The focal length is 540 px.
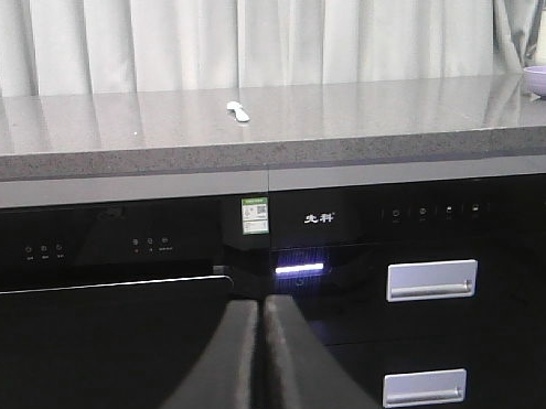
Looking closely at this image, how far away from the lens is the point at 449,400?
3.687ft

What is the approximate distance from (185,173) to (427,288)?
48.7 centimetres

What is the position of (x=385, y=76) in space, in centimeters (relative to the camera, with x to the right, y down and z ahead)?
(30.6, -34.9, 151.8)

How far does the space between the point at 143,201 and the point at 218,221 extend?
0.423 feet

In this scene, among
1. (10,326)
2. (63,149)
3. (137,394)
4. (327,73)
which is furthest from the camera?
(327,73)

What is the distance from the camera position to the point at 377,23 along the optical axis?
4.851 ft

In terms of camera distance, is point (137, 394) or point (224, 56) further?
point (224, 56)

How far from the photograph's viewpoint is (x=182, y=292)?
94.6 centimetres

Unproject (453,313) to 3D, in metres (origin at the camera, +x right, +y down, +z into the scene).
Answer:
(0.337, 0.204, 1.051)

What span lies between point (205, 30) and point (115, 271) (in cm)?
74.3

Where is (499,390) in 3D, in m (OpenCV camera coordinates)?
(0.449, 0.371, 1.128)

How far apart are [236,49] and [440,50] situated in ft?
1.807

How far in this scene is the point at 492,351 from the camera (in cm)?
109.0

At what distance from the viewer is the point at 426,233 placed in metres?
0.985

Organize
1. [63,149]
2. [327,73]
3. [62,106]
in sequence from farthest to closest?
[327,73] > [62,106] > [63,149]

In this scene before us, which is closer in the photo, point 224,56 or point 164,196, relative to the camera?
point 164,196

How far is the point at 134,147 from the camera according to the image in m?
0.875

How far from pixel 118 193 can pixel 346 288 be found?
0.435 metres

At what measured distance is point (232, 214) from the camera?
36.74 inches

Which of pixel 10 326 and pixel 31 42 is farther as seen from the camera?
pixel 31 42

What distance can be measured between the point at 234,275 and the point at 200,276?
0.064 m

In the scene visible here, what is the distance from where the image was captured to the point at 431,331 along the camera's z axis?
1.059m

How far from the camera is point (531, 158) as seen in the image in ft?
3.117
